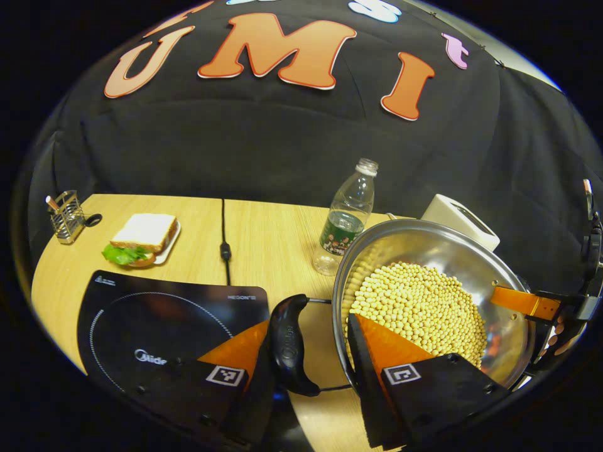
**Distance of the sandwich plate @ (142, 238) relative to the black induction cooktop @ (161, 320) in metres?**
The black induction cooktop @ (161, 320) and the sandwich plate @ (142, 238) are 0.191m apart.

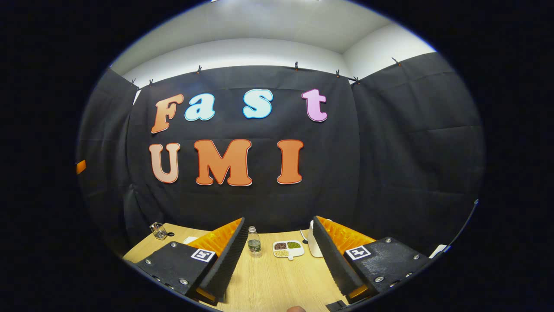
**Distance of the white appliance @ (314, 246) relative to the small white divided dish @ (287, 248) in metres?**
The small white divided dish @ (287, 248) and the white appliance @ (314, 246) are 0.153m apart.

